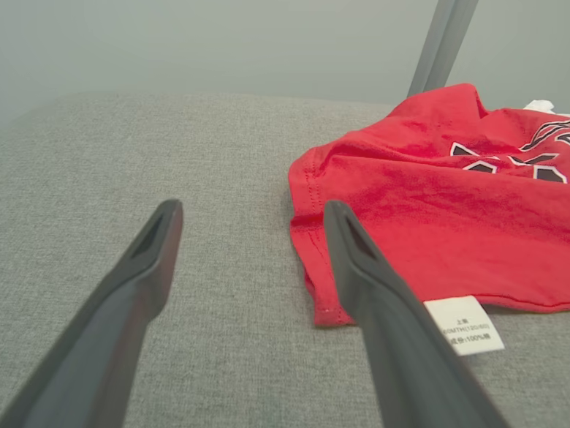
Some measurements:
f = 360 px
Q: what is distance of pixel (38, 25) to the camera
Measure in cm.
A: 59.1
Q: Under 50 cm from the camera, pixel (560, 276)? Reply YES or NO.
A: YES
Q: What's the z-distance of pixel (245, 88) from the camera (cm)?
A: 71.2
Q: Q: distance between pixel (39, 5) and pixel (215, 275) (cm)?
A: 68.2
Q: Camera distance of pixel (215, 275) (cm)?
A: 20.6
Q: Camera distance of pixel (118, 27) (cm)?
A: 61.2
Q: What depth would a depth sensor at the camera report for pixel (448, 11) (cm)?
A: 65.5
Q: Find the distance between pixel (39, 5) and the camera. Measure in cm.
A: 56.8
